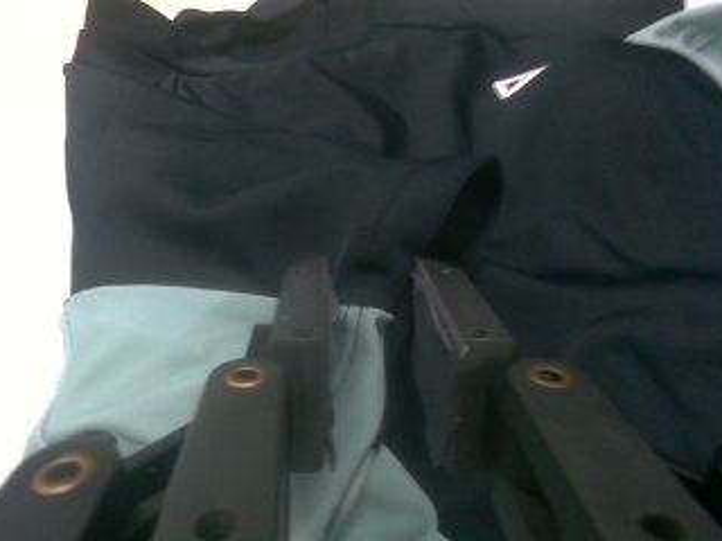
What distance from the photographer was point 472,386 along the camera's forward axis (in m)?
0.076

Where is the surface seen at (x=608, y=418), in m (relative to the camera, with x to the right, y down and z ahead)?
(0.030, 0.018, 0.063)

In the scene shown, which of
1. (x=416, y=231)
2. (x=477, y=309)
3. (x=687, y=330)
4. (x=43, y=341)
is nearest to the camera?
(x=477, y=309)

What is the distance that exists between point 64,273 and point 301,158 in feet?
0.291

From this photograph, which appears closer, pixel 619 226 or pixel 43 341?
pixel 43 341

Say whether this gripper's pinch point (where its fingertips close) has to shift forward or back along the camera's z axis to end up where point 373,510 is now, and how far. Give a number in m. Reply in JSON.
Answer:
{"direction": "back", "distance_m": 0.030}

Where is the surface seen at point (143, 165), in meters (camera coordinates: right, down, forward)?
(-0.074, -0.036, 0.160)

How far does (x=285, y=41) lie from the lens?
0.799 feet

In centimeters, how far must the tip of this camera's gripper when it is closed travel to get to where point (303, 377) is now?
4.2

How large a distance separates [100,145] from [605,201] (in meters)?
0.189

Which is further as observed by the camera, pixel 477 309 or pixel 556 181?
pixel 556 181

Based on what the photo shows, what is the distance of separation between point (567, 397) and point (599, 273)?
0.382 ft

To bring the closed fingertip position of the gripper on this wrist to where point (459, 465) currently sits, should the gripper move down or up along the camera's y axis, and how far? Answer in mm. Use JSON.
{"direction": "down", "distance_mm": 23}

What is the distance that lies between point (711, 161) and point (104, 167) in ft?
0.729

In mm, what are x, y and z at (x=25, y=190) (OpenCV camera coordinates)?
(-122, -29, 169)

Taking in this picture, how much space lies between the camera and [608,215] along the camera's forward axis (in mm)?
191

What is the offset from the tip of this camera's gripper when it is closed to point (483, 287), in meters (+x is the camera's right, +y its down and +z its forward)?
(0.036, -0.003, 0.034)

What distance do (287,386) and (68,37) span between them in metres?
0.288

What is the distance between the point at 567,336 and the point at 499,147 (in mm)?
90

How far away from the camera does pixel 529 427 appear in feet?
0.207

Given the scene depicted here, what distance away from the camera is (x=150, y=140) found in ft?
0.554

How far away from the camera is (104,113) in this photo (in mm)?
180

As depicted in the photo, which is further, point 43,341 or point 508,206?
point 508,206

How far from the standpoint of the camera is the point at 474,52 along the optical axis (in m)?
0.242

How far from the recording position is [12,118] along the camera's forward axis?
189 mm

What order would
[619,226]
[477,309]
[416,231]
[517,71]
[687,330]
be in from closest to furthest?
[477,309] → [416,231] → [687,330] → [619,226] → [517,71]

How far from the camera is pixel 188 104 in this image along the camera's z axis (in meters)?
0.189
